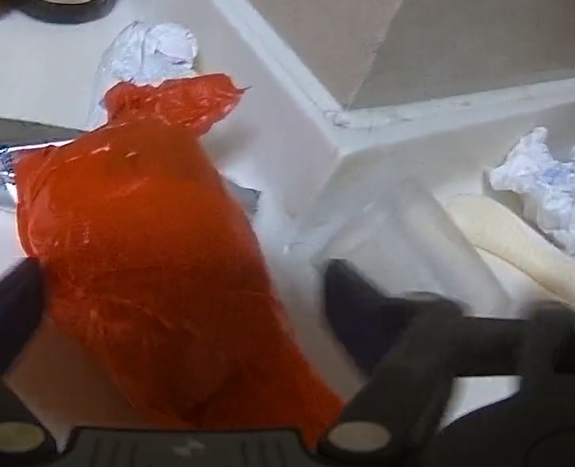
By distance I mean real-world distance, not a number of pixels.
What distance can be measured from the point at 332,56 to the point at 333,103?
0.018 meters

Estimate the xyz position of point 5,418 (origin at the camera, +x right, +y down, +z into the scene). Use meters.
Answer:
(-0.034, 0.024, 0.065)

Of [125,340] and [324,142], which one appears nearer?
[125,340]

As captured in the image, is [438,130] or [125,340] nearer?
[125,340]

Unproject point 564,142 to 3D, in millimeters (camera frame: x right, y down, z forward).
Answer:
(190, -53, 368)

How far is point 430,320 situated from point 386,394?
25 millimetres

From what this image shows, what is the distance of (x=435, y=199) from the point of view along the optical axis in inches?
11.24

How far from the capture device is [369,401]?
0.077 meters

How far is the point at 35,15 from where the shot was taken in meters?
0.279

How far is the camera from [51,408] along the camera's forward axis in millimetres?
168

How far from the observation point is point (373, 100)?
0.729 feet

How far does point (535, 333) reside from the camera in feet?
0.303

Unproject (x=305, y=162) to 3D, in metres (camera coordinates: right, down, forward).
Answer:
(0.007, -0.027, 0.227)

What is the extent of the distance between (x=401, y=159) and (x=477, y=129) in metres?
0.053

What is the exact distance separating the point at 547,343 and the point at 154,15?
0.887 ft

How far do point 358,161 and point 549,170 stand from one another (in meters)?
0.141

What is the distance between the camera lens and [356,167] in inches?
8.86

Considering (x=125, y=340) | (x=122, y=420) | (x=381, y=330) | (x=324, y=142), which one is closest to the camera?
(x=381, y=330)

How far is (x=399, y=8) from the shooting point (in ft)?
0.612

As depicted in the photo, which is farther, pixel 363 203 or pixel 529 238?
pixel 529 238

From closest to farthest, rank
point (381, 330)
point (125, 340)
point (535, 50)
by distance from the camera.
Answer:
point (381, 330) → point (125, 340) → point (535, 50)

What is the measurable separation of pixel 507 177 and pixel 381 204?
8.8cm

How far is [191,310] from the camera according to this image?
141 millimetres
